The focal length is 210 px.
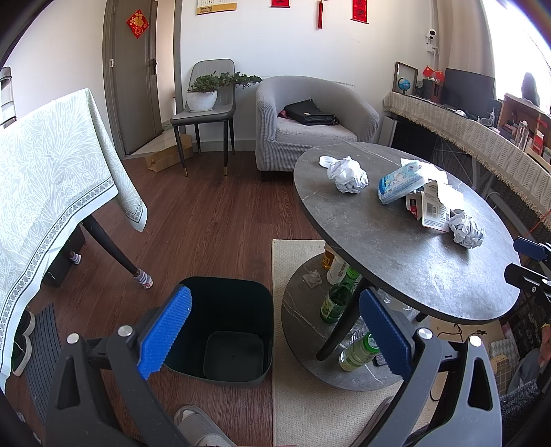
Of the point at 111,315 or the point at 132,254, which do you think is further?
the point at 132,254

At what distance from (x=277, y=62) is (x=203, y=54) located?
0.590m

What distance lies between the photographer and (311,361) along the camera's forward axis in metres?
0.435

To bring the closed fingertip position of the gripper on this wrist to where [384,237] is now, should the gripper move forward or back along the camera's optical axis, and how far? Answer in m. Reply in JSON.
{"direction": "forward", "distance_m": 0.081}

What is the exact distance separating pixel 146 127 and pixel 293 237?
2.321 metres

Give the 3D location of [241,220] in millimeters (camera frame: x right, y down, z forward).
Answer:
(-158, -34, 1031)

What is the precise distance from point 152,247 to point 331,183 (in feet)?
2.908

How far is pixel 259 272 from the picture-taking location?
2.635 feet

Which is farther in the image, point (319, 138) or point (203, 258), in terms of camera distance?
point (319, 138)

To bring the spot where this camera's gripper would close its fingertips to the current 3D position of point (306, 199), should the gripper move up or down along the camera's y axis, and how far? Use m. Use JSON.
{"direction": "up", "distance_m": 0.070}

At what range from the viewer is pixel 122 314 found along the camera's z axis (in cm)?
60.0

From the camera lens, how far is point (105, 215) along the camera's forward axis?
1.045 m

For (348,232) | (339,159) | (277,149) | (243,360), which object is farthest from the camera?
(277,149)

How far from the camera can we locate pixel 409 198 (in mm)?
238

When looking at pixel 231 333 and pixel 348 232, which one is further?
pixel 231 333

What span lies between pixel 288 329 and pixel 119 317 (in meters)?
0.632

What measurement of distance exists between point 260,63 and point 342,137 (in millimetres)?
909

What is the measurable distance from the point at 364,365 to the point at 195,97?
1573 mm

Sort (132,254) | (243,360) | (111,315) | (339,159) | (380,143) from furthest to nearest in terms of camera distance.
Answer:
(380,143)
(132,254)
(111,315)
(243,360)
(339,159)

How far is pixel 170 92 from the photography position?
2.264 metres

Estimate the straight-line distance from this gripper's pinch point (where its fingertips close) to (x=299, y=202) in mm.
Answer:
155

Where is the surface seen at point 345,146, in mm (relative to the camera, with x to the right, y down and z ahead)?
(162, -184, 434)

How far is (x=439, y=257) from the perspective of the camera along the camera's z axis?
0.616ft

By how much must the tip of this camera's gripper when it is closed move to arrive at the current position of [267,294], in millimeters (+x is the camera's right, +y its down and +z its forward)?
(-12, 103, 293)

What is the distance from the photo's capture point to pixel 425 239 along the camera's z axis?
211mm

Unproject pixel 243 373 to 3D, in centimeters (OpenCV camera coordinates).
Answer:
(-8.8, 42.0, 50.0)

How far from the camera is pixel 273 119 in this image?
1003 mm
